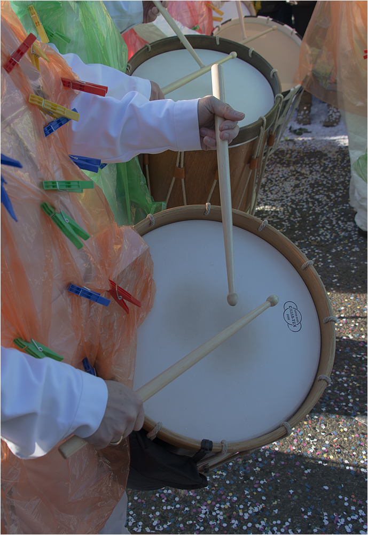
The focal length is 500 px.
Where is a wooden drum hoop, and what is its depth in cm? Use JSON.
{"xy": [316, 299], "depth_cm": 86.8}
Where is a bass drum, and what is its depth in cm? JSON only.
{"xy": [251, 356], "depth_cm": 81.6}
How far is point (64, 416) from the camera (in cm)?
59.0
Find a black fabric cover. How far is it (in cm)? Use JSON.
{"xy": [159, 466], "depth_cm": 74.6}
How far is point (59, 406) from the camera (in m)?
0.59
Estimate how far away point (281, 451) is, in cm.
113.4
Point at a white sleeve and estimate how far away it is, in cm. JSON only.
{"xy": [132, 126], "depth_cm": 83.3}
